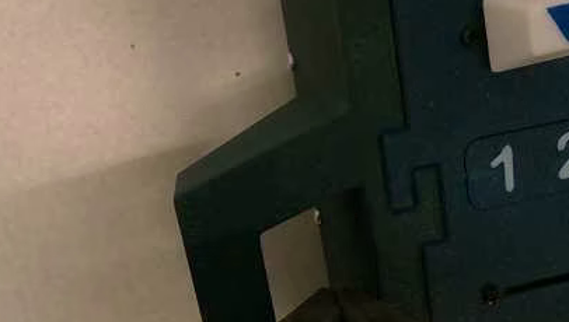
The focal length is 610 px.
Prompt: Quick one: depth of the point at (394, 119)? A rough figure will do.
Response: 12 centimetres.

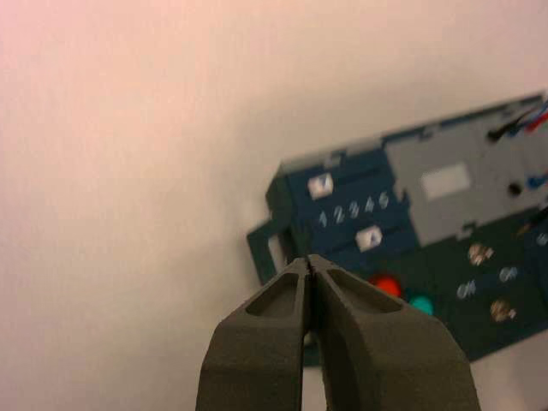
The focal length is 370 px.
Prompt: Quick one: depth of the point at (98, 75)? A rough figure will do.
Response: 41 centimetres.

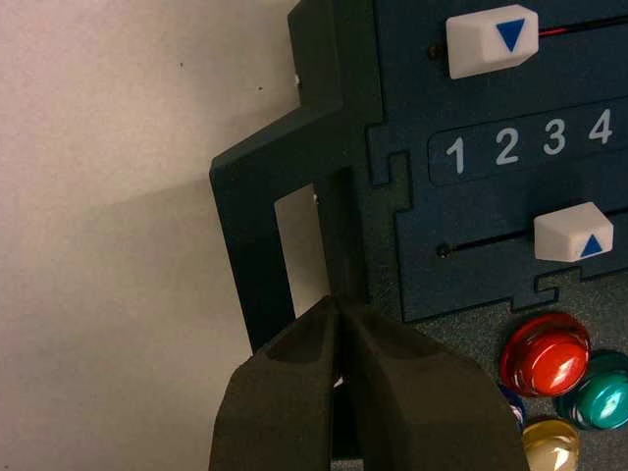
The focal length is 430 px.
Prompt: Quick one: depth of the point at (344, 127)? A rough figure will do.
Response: 11 centimetres.

